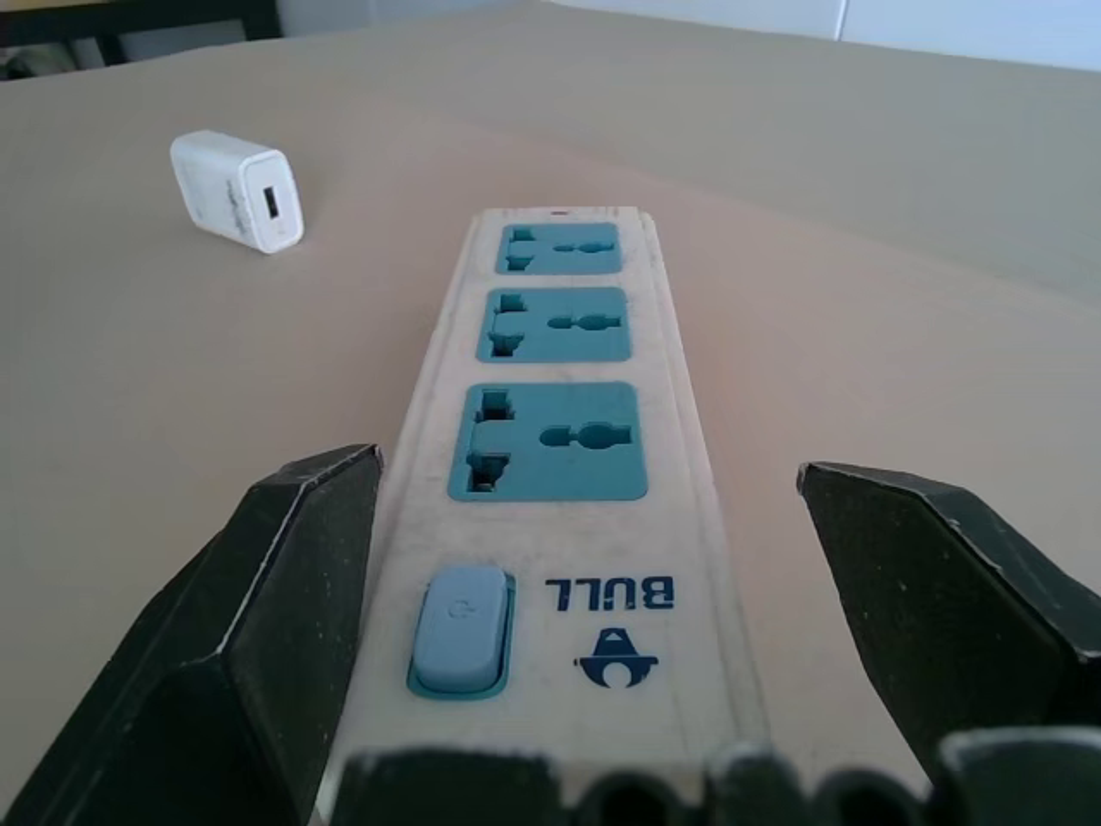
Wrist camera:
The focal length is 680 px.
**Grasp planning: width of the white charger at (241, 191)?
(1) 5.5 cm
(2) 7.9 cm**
1

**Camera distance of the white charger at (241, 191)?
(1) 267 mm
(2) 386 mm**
1

